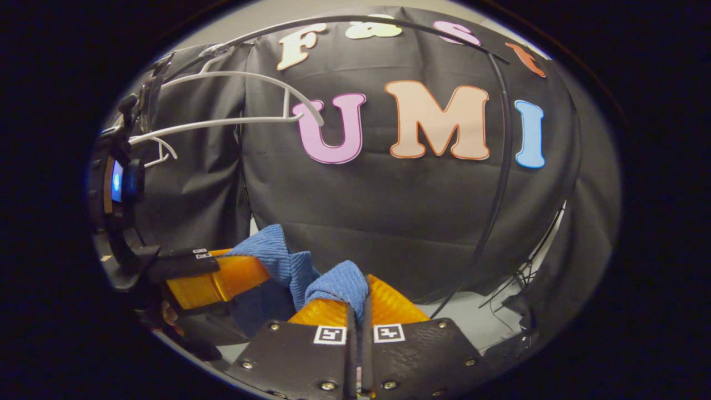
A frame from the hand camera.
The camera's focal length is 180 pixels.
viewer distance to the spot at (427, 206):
0.612 meters
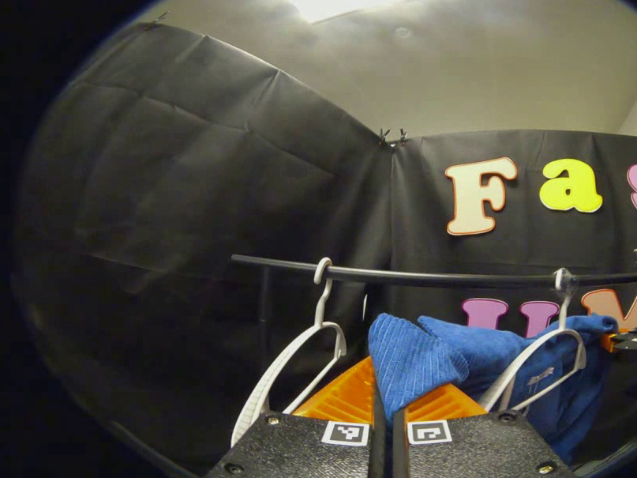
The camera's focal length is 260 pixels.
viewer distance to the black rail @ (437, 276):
0.243 meters
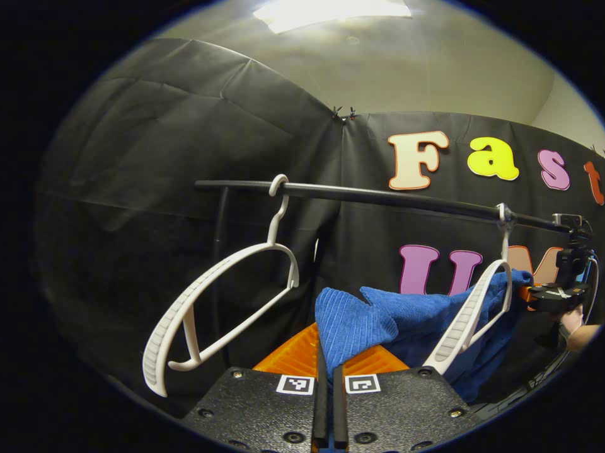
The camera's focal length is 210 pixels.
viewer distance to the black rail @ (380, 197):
0.199 meters
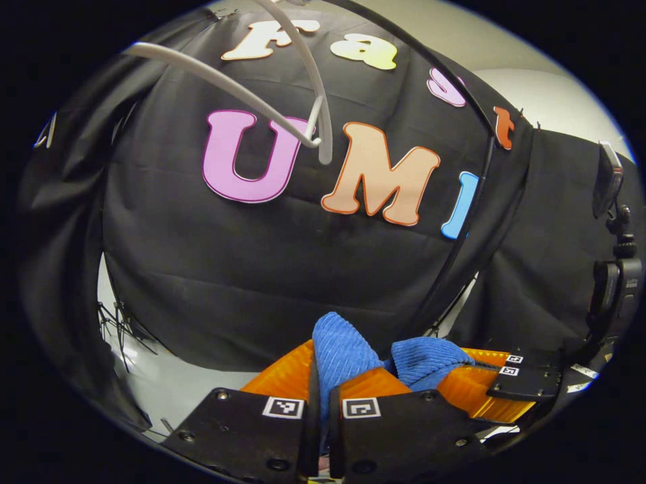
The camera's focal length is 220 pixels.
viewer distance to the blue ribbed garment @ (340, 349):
0.109 meters
